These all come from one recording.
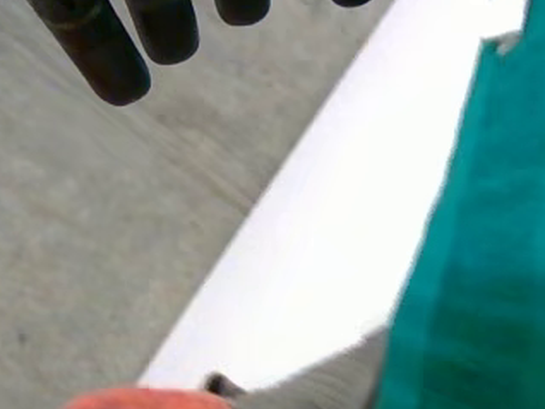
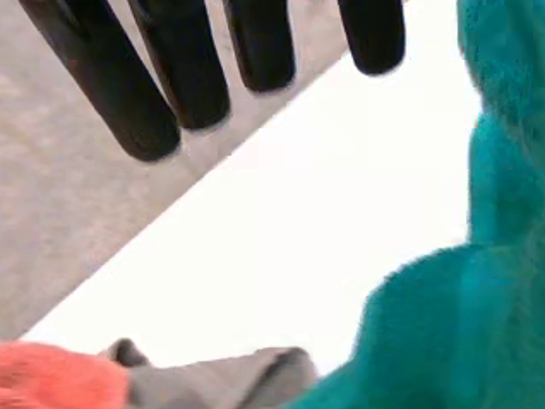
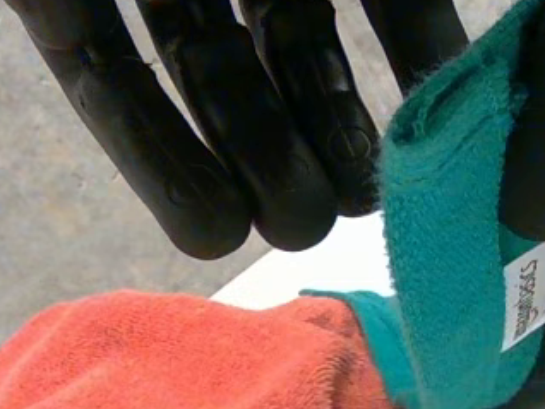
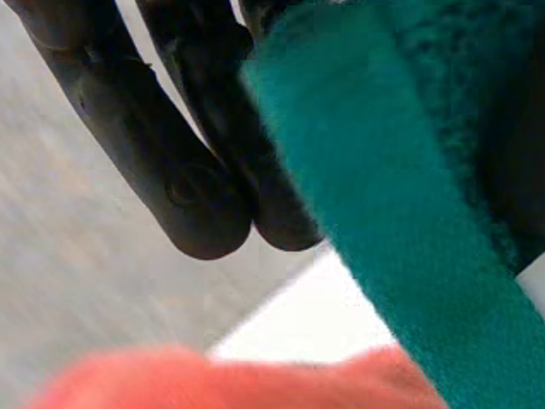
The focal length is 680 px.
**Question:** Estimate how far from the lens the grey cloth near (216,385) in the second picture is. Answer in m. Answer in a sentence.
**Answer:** The camera sees the grey cloth near (216,385) in the second picture at a depth of 0.342 m.

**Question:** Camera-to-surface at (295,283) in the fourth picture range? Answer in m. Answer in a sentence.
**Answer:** From where the picture was taken, the surface at (295,283) in the fourth picture is about 0.631 m away.

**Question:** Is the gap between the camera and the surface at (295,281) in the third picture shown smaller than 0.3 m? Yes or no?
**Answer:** no

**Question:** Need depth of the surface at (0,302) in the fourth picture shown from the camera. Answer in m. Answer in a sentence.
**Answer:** Relative to the camera, the surface at (0,302) in the fourth picture shown sits at a depth of 0.569 m.

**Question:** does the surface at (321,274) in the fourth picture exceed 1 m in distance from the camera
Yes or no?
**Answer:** no

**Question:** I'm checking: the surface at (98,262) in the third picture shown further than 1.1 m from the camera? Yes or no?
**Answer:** no

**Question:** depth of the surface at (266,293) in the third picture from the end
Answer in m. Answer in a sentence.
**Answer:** The estimated depth of the surface at (266,293) in the third picture from the end from the camera is 0.494 m.

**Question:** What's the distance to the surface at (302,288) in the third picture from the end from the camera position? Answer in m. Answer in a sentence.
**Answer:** Relative to the camera, the surface at (302,288) in the third picture from the end sits at a depth of 0.478 m.

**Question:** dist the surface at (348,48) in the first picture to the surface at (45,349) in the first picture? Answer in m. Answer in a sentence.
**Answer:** A straight line from the surface at (348,48) in the first picture to the surface at (45,349) in the first picture would be 0.412 m long.

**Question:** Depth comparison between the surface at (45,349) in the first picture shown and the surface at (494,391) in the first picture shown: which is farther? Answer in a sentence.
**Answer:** Of the pair the surface at (45,349) in the first picture shown and the surface at (494,391) in the first picture shown, the one farther out is the surface at (45,349) in the first picture shown.

